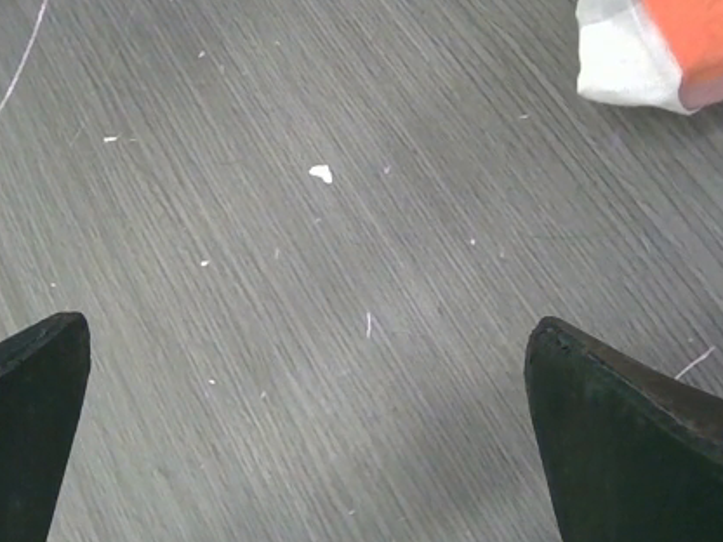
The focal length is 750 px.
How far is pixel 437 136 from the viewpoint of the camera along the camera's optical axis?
0.968 ft

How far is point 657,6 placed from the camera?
0.216 meters

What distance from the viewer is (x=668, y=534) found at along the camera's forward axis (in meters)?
0.093

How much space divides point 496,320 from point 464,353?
1.7 centimetres

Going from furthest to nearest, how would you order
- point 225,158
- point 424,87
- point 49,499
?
point 225,158 → point 424,87 → point 49,499

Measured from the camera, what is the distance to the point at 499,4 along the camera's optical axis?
0.968 ft

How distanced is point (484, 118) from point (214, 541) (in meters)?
0.197

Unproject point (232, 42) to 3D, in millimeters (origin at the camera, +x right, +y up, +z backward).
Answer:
(-58, 102, -327)

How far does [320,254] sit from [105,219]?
0.346 ft

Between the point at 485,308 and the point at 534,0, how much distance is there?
121 mm

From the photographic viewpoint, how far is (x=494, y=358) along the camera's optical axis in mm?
279

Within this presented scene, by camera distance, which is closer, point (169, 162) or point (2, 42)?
point (169, 162)

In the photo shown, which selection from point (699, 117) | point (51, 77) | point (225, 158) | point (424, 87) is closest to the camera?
point (699, 117)

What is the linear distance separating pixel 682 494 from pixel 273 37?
27.5 cm

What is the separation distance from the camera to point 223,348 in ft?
1.014

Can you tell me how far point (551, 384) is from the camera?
13.6 cm

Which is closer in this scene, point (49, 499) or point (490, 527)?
point (49, 499)

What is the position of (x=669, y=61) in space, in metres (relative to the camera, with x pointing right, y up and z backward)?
(0.089, 0.061, -0.220)

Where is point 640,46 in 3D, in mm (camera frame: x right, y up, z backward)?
(81, 66, -222)

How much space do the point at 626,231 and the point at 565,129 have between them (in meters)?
0.044

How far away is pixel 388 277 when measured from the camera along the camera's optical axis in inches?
11.57

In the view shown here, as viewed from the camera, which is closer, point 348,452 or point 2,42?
point 348,452

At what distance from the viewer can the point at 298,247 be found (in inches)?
12.03
